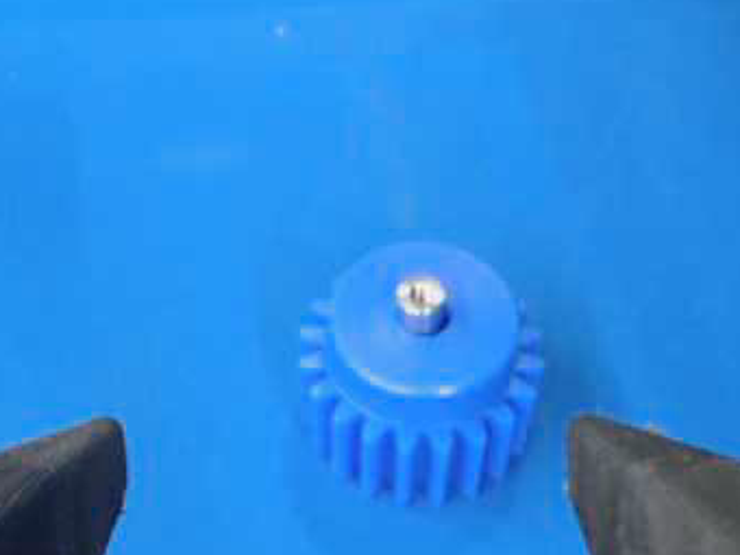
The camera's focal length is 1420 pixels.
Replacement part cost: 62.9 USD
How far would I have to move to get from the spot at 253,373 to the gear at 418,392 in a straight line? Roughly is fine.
70 mm.

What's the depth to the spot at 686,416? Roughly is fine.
390 mm.

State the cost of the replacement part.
The replacement part costs 62.9 USD.

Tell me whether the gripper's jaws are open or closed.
The gripper's jaws are open.

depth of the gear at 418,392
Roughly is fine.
343 mm.

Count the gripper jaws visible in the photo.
Two jaws

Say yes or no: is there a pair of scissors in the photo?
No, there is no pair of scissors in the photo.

